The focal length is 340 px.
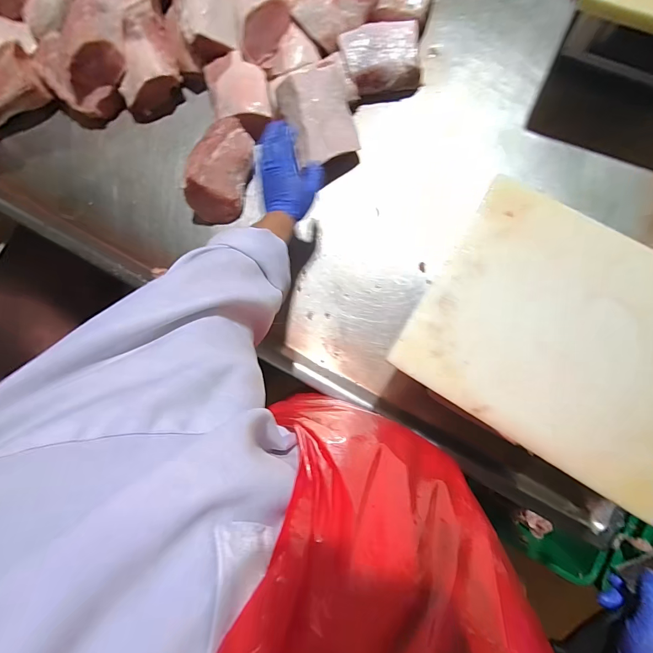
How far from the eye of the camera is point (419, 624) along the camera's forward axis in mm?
187

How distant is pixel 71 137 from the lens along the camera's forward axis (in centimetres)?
77.1

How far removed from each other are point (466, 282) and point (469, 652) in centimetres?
38.7

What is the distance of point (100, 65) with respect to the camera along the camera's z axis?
0.686m

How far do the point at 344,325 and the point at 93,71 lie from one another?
0.716 meters

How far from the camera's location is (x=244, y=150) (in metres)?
0.661

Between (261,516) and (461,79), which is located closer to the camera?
(261,516)

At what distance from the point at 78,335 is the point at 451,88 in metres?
0.781

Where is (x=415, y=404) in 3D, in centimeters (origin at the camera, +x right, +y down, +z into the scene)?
(16.0, 14.1, 62.5)

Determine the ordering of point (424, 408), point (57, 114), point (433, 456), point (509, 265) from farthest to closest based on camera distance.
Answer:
point (57, 114) > point (424, 408) > point (509, 265) > point (433, 456)

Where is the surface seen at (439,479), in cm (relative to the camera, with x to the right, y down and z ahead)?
(11.0, 14.8, 33.4)

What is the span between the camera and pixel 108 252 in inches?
28.09

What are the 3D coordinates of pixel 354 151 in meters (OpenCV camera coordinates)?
(0.055, -0.347, 0.682)

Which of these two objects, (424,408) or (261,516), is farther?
(424,408)

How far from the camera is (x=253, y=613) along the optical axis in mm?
127

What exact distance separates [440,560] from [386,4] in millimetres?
879

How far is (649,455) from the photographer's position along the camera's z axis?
1.353 ft

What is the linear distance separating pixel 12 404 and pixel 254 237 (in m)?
0.285

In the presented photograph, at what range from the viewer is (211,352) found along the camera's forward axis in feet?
0.820

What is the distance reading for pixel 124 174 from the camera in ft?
2.465

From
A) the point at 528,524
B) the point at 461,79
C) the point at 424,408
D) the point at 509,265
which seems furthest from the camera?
the point at 528,524

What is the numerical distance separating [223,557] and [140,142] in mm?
859

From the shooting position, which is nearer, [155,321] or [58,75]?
[155,321]
